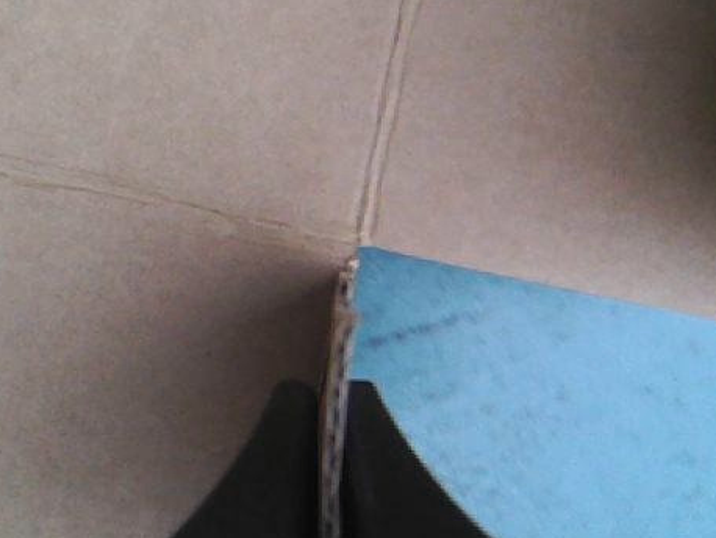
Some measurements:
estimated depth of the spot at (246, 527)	0.080 m.
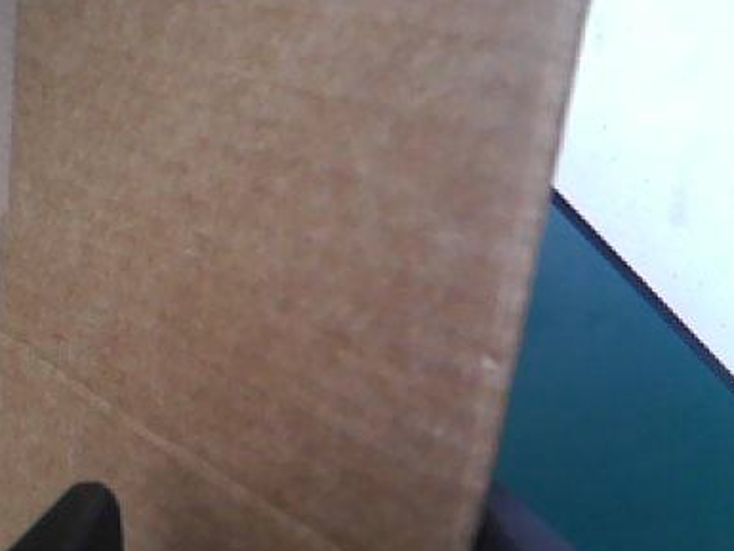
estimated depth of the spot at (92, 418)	0.165 m.
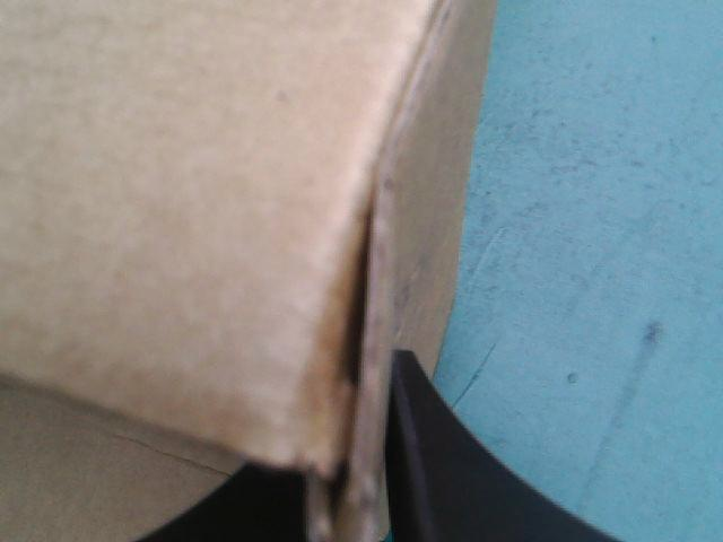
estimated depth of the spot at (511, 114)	0.269 m.
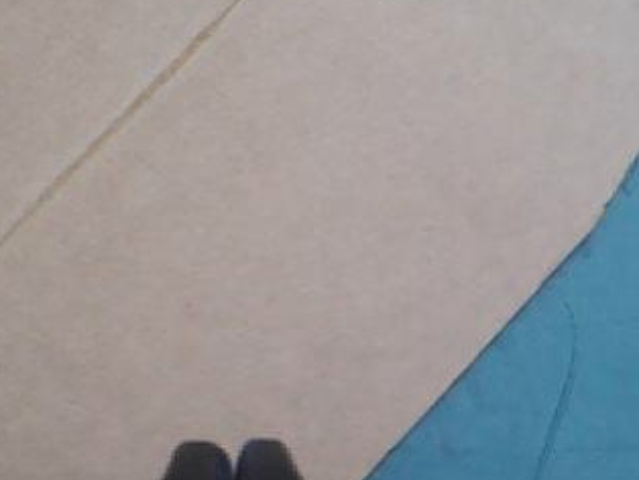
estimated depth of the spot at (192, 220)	0.238 m.
